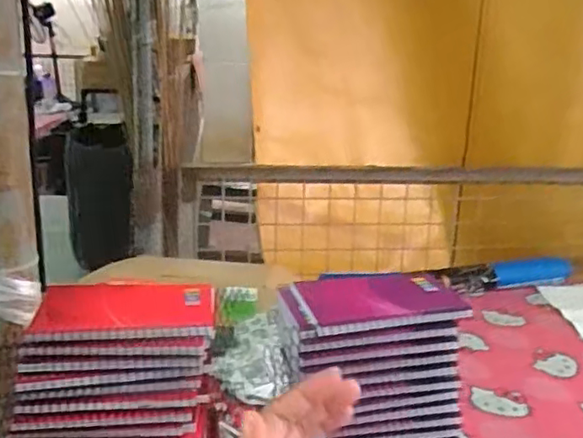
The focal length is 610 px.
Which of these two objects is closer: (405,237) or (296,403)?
(296,403)

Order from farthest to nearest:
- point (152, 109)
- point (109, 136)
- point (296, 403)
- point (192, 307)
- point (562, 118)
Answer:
point (562, 118) > point (109, 136) > point (152, 109) > point (192, 307) > point (296, 403)

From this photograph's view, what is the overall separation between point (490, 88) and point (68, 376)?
1.603 metres

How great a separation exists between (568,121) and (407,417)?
5.031 feet

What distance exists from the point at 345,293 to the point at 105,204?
116.7 centimetres

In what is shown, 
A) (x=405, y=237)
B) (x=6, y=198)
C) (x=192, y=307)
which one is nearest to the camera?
(x=192, y=307)

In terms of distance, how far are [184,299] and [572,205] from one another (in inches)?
45.02

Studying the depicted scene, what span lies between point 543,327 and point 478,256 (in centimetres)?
29.2

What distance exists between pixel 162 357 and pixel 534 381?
686 millimetres

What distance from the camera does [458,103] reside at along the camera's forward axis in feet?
5.874

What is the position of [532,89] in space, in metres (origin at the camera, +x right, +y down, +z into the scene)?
(0.693, -0.373, 1.749)

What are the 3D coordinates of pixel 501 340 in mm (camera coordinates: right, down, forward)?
(361, 209, 1044)

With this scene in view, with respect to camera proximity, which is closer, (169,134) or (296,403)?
(296,403)

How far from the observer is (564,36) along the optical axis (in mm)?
1671

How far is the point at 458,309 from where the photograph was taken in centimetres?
49.0

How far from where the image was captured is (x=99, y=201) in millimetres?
1555

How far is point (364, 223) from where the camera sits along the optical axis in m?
1.300

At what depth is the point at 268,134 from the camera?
4.371 feet

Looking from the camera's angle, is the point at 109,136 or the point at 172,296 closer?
the point at 172,296

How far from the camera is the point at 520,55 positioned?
170.9 cm

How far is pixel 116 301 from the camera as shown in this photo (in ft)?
1.560

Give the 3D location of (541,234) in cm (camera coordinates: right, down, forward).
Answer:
(58.0, 3.6, 140.9)

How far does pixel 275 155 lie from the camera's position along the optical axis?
1.360 m
